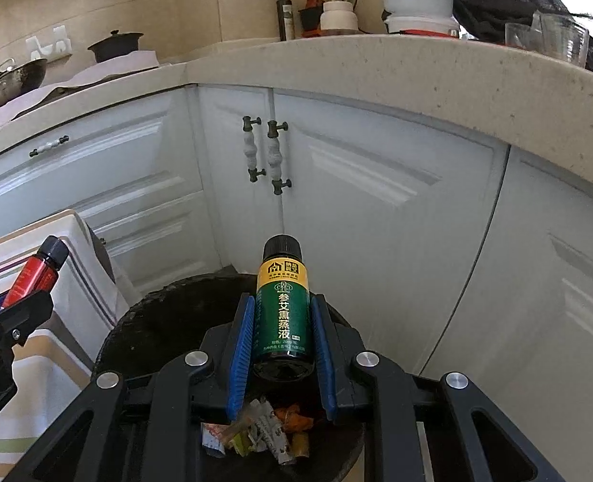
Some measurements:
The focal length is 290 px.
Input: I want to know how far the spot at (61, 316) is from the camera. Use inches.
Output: Depth: 8.4 inches.
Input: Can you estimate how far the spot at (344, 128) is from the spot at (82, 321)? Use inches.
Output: Estimated: 14.5 inches.
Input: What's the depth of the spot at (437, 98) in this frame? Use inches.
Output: Maybe 6.7 inches.
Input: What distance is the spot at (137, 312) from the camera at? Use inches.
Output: About 11.4 inches.
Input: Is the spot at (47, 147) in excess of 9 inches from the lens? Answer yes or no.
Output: Yes
